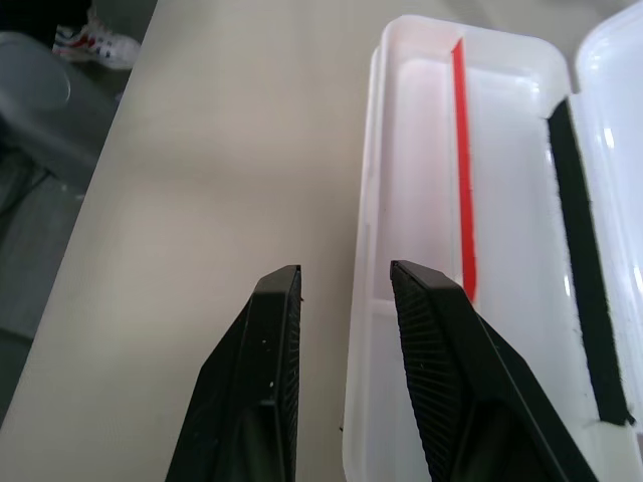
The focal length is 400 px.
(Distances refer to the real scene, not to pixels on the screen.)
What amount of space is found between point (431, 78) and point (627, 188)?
0.329ft

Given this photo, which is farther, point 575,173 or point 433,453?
point 575,173

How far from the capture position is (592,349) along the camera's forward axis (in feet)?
0.494

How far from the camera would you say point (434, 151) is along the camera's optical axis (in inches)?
7.25

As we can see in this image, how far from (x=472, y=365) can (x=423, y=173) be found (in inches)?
5.07

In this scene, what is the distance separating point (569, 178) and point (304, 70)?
0.450 feet

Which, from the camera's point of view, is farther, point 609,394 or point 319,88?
point 319,88

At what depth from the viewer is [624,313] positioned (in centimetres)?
14.6

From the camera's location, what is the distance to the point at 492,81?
0.670 ft

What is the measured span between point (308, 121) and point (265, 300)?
5.33 inches

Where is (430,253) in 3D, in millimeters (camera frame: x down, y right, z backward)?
(5, 47, -163)

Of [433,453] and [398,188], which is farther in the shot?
[398,188]

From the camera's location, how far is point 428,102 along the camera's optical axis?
0.194 m

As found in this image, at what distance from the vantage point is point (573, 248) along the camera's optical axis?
16.6 centimetres

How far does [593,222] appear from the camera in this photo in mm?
161

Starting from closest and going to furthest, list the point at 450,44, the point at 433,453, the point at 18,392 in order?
the point at 433,453 < the point at 18,392 < the point at 450,44

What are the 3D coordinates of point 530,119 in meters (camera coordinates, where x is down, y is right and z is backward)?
(-0.061, 0.108, -0.197)

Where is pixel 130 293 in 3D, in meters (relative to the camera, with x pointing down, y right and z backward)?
(0.021, -0.072, -0.153)

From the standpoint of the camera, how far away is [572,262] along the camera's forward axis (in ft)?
0.542

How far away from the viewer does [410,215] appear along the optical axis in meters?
0.169

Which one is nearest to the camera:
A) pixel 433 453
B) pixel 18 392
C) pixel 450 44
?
pixel 433 453

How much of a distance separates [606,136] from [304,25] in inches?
6.31

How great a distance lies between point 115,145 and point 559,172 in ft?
0.676
